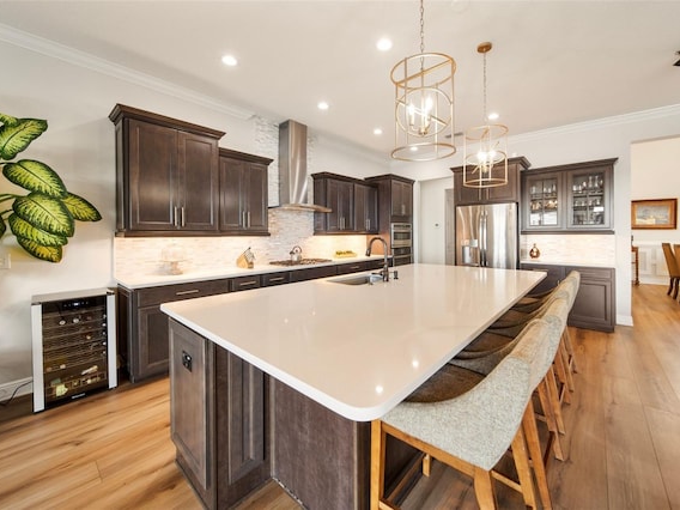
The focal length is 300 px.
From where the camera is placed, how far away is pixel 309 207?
4.53 metres

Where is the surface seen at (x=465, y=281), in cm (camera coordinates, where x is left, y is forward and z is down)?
(-104, 247, 22)

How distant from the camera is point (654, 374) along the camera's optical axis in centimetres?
263

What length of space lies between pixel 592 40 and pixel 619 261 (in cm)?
319

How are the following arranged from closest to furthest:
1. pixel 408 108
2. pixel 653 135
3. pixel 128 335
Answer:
pixel 408 108, pixel 128 335, pixel 653 135

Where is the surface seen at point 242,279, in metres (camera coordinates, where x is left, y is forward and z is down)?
(1.09, 3.50, 0.28)

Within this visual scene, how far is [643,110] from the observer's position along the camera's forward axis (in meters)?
3.91

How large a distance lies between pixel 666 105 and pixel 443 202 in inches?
136

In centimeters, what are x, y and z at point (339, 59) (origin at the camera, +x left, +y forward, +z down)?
(0, 290, -186)

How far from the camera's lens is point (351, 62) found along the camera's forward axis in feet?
9.66

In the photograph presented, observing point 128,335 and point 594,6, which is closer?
point 594,6

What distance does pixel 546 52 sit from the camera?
2672mm

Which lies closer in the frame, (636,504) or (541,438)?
(636,504)

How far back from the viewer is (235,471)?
1.44 meters

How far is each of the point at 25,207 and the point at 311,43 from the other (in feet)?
8.26

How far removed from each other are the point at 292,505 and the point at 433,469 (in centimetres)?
76

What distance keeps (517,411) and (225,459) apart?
4.15ft

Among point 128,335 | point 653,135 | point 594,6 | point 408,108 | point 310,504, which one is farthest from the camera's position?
point 653,135

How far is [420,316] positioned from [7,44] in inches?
154

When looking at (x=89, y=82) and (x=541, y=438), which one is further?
(x=89, y=82)

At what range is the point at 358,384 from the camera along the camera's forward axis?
810 mm

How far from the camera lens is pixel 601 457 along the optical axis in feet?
5.49

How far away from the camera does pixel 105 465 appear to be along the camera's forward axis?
1.82 metres
